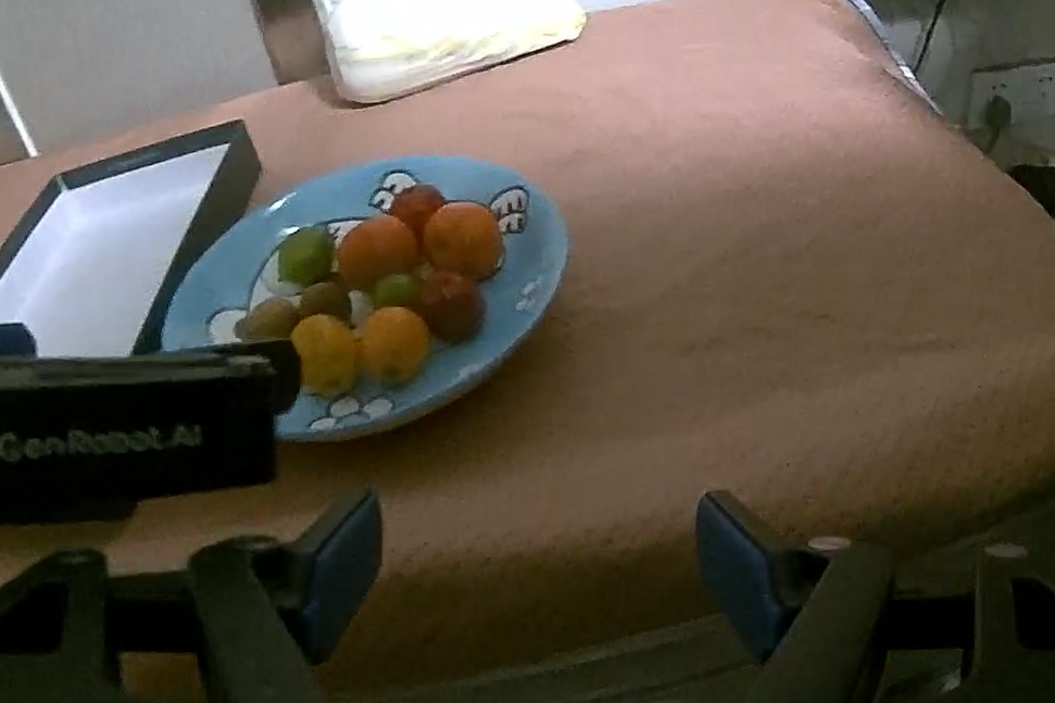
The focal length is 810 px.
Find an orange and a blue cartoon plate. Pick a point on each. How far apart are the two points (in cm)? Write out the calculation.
Orange: at (462, 238), depth ≈ 38.1 cm
Blue cartoon plate: at (233, 277), depth ≈ 41.8 cm
Difference in the image plane ≈ 13.1 cm
Depth difference = 41.8 - 38.1 = 3.7 cm
Straight-line distance = √(difference in the image plane² + depth difference²) = √(13.1² + 3.7²) = 13.6 cm
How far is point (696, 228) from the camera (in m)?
0.410
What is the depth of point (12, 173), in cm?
66.6
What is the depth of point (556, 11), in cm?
59.5
